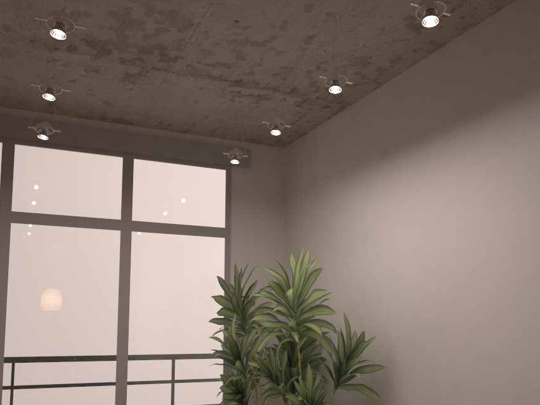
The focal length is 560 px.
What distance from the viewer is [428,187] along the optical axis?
3.83 metres

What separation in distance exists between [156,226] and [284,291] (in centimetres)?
182

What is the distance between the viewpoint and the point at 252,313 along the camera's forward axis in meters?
4.89

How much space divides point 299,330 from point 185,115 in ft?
7.31

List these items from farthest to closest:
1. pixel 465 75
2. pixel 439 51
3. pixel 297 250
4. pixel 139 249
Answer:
1. pixel 297 250
2. pixel 139 249
3. pixel 439 51
4. pixel 465 75

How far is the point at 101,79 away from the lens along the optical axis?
4361 mm

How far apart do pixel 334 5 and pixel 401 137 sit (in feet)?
3.86

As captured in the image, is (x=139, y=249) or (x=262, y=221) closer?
(x=139, y=249)

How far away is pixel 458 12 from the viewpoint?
11.3 ft

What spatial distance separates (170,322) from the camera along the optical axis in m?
5.11

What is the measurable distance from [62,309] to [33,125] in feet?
5.33

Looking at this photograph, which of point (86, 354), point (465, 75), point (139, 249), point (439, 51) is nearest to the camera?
point (465, 75)

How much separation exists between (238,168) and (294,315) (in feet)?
7.13

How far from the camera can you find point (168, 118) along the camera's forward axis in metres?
5.16

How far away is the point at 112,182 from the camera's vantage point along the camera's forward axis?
16.9 ft

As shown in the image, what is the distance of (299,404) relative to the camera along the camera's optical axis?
373 cm

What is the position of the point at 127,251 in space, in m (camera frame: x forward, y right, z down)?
(5.07, -1.31, 0.45)

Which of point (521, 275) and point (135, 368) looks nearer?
point (521, 275)

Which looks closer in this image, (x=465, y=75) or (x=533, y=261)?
(x=533, y=261)

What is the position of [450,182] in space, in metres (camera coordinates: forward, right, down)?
(3.64, 1.16, -0.12)

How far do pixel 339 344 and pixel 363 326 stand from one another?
1.33 ft

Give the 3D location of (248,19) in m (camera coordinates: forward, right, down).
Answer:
(3.53, -0.13, -1.10)

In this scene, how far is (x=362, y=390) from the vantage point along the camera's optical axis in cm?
380
